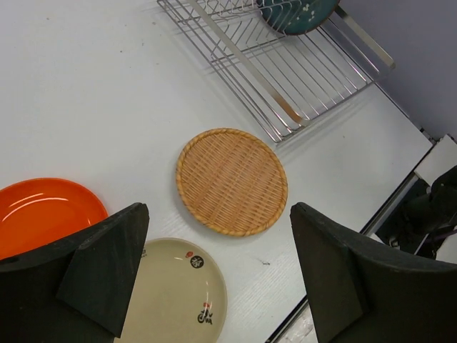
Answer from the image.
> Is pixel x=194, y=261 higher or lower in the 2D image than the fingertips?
Pixel x=194, y=261 is lower in the 2D image.
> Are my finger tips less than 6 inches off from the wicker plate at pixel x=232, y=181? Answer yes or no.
no
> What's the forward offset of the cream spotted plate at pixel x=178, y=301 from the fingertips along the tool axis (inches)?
Something like 0.6 inches.
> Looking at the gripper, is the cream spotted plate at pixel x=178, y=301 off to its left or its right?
Left!
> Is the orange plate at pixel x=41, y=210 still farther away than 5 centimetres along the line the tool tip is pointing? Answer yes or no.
yes
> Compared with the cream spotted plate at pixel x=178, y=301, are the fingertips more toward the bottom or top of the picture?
The fingertips are nearer the top of the picture than the cream spotted plate at pixel x=178, y=301.
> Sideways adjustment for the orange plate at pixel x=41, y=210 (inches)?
My estimate is 8.8 inches to the left.
